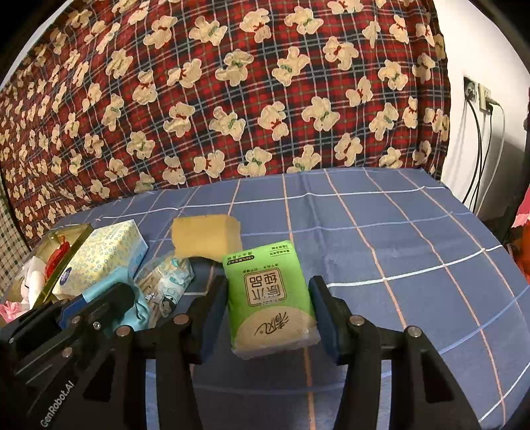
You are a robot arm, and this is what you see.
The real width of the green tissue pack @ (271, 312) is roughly 1.8 inches.
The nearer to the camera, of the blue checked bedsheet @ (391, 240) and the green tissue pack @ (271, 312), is the green tissue pack.
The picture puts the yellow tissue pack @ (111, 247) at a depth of 7.1 inches.
